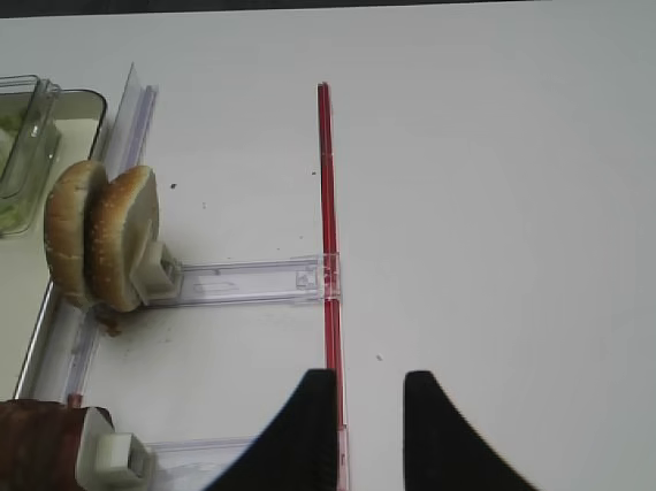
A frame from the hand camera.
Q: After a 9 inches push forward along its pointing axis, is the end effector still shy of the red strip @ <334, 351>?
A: No.
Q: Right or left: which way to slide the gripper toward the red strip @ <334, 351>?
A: Pretty sure it's left.
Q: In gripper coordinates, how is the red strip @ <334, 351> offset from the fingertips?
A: You'd move 0.8 inches to the left, 4.0 inches down and 7.1 inches forward.
